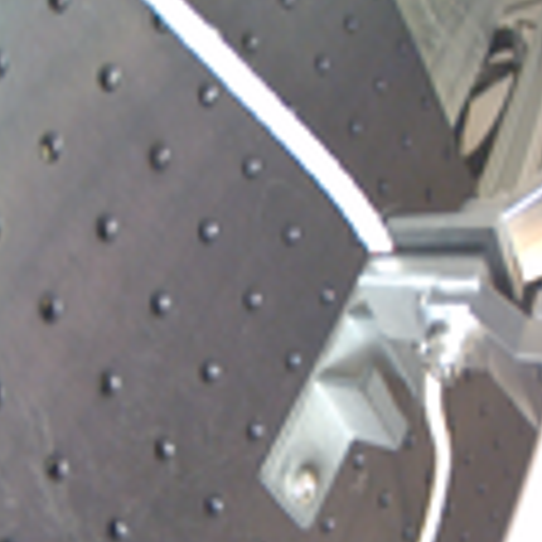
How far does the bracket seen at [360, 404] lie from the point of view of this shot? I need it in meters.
0.179 meters.
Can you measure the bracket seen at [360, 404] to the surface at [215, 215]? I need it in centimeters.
7.2 centimeters.
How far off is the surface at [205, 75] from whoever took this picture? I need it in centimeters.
16.8 centimeters.
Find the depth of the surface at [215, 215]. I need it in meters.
0.170 meters.
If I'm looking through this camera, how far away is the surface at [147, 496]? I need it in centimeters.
15.3 centimeters.
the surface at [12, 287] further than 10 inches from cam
No.
